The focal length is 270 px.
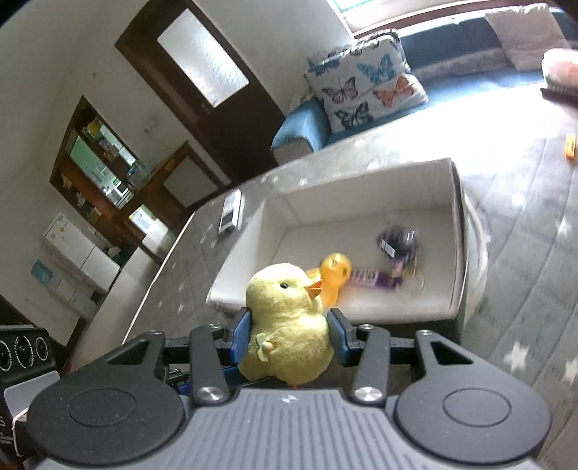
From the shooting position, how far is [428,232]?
28.1cm

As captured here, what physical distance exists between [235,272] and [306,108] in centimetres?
139.0

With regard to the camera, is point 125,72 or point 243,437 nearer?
point 243,437

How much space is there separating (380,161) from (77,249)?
14.371 ft

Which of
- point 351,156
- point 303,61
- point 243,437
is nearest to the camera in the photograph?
point 243,437

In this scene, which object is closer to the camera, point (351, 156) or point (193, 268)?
point (351, 156)

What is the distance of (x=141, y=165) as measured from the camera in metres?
2.426

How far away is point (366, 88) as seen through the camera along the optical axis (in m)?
1.286

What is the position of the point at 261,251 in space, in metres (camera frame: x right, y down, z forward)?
(-0.041, 0.002, 0.399)

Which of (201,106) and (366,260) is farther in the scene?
(201,106)

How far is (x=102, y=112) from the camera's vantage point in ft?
6.978

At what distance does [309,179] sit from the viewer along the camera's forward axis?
1.757 ft

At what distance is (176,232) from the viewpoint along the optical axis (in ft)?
10.260

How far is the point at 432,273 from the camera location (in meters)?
0.246

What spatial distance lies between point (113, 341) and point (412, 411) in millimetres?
3555

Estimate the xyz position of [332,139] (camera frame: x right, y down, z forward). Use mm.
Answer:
(250, -622, 1416)

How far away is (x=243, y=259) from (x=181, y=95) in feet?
8.068

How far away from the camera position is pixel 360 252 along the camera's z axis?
0.324 meters

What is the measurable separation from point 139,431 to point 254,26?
2160 millimetres

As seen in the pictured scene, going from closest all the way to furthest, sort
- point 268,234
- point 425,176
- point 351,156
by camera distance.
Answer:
1. point 425,176
2. point 268,234
3. point 351,156

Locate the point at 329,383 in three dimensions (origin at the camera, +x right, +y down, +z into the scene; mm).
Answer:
(40, 130, 239)

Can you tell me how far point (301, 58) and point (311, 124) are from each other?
72.2 centimetres

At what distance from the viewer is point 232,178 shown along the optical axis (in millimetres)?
2575
